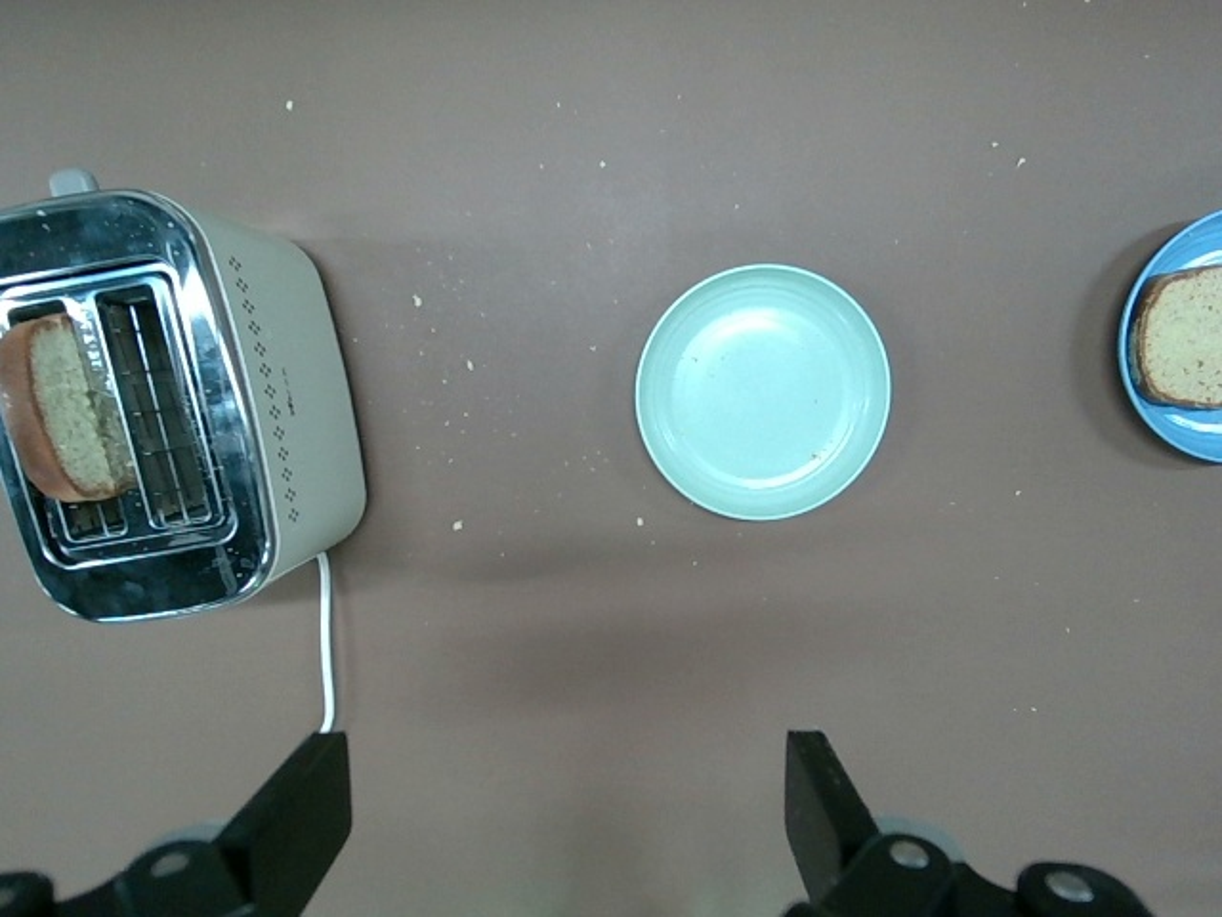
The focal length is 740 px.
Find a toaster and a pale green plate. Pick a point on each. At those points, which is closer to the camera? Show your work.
Toaster: pixel (172, 413), depth: about 43.8 cm
Pale green plate: pixel (764, 392), depth: about 59.2 cm
Comparison: 43.8 < 59.2
Closer: toaster
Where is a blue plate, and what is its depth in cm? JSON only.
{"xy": [1179, 430], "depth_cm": 58.5}
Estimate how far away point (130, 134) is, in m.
0.574
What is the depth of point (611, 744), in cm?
64.4
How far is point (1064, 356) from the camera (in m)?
0.590
